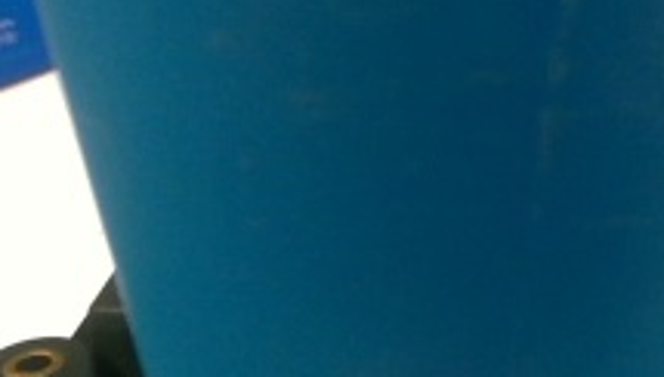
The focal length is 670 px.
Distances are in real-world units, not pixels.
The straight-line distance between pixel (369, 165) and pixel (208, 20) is 13 mm.
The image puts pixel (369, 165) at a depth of 42 mm.
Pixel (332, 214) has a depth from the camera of 44 mm.
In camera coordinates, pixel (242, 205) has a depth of 45 mm.
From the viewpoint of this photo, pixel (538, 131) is 40 mm away.
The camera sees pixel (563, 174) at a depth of 42 mm.
